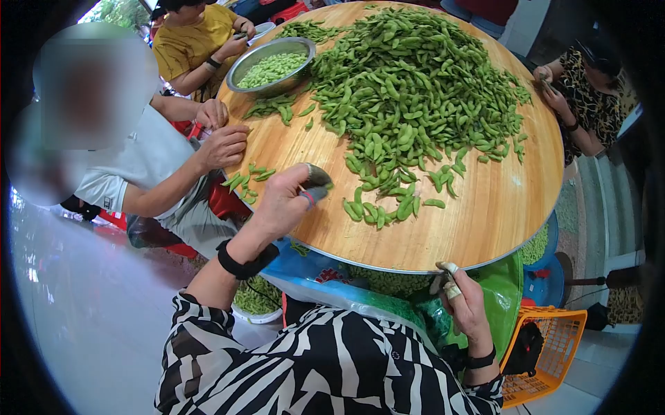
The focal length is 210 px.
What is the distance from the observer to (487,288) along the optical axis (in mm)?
407

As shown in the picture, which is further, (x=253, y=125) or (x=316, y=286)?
(x=253, y=125)

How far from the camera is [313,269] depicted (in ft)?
1.629

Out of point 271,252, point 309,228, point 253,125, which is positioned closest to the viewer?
point 271,252

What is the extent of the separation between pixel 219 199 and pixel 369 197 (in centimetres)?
68.9

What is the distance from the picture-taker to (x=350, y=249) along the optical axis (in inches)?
14.35

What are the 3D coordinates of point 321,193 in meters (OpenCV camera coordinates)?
(-0.019, -0.033, 0.306)

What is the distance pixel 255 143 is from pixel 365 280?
1.400 ft

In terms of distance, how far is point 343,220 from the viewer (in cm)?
37.8

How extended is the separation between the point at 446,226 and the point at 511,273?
27.0cm

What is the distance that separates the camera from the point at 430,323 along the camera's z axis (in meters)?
0.429

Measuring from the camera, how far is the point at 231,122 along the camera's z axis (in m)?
0.478

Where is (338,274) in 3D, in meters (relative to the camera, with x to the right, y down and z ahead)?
(0.008, 0.141, 0.502)

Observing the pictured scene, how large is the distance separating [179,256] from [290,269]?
1283mm

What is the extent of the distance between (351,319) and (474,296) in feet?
0.603

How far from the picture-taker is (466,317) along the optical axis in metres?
0.243

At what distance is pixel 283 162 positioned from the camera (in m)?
0.422

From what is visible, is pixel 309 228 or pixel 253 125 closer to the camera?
pixel 309 228

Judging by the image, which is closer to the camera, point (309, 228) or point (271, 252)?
point (271, 252)

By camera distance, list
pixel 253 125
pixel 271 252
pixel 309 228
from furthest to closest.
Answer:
1. pixel 253 125
2. pixel 309 228
3. pixel 271 252

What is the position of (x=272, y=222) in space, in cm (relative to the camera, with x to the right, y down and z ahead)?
(-7.9, 0.7, 26.3)

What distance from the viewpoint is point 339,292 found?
1.212 ft

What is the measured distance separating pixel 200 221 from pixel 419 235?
690 mm
